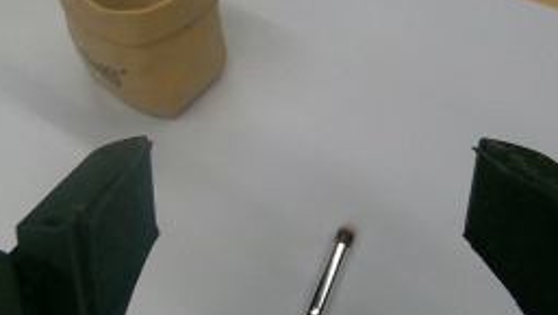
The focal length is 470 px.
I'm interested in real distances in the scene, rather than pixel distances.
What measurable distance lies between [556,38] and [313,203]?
189 mm

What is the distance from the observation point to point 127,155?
8.8 cm

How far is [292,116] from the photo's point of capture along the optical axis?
26.1cm

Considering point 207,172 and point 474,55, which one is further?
point 474,55

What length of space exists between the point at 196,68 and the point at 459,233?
0.152 metres

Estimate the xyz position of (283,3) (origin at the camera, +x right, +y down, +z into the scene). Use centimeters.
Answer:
(0.3, -10.2, 30.9)

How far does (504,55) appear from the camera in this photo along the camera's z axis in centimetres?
28.3

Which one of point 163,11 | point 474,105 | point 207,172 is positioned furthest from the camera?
point 474,105

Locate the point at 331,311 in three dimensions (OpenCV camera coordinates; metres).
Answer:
(0.023, 0.067, 0.206)

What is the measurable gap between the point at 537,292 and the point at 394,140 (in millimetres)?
172

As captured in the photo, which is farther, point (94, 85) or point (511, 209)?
point (94, 85)

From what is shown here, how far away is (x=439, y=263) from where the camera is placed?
216 mm

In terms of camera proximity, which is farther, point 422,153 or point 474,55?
point 474,55

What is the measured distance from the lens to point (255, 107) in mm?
264

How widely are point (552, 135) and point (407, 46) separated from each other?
95 mm

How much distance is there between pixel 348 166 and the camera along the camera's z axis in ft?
0.801

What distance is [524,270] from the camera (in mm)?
87

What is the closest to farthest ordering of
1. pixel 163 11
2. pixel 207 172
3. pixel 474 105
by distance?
pixel 163 11, pixel 207 172, pixel 474 105

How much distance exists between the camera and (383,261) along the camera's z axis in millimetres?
217

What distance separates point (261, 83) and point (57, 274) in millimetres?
216

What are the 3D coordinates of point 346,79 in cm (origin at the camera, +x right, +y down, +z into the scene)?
(3.9, -4.6, 27.4)

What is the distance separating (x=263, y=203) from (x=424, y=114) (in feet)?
0.338

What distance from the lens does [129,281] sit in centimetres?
8.4
